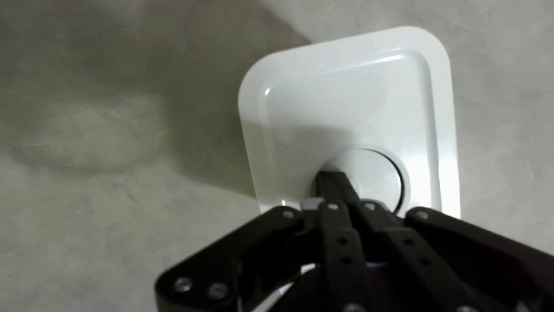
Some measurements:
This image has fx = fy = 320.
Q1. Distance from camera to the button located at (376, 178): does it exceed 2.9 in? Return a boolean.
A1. true

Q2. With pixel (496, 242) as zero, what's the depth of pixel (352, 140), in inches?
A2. By about 2.4 in.

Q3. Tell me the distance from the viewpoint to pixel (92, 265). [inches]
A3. That's 13.7 in.

